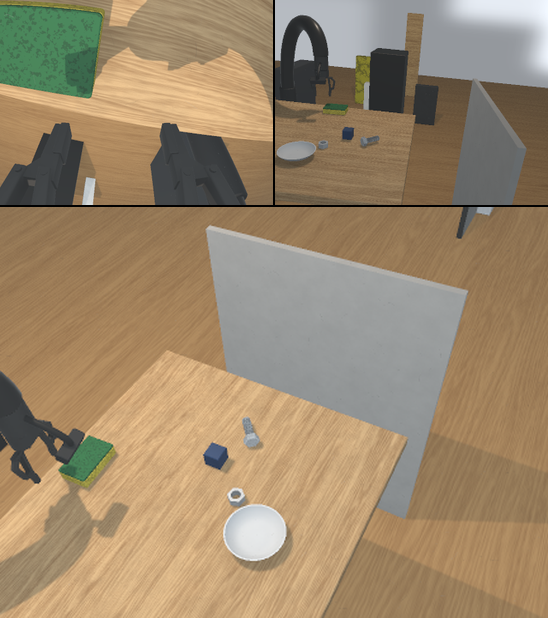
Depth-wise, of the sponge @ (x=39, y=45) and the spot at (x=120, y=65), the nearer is the sponge @ (x=39, y=45).
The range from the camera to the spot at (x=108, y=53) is 0.161 meters.
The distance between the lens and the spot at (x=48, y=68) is 0.132 meters.
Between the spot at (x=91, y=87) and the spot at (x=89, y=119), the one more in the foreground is the spot at (x=91, y=87).
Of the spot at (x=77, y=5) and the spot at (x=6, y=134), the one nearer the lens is the spot at (x=77, y=5).
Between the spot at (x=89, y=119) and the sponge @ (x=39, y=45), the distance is 1.073 meters.
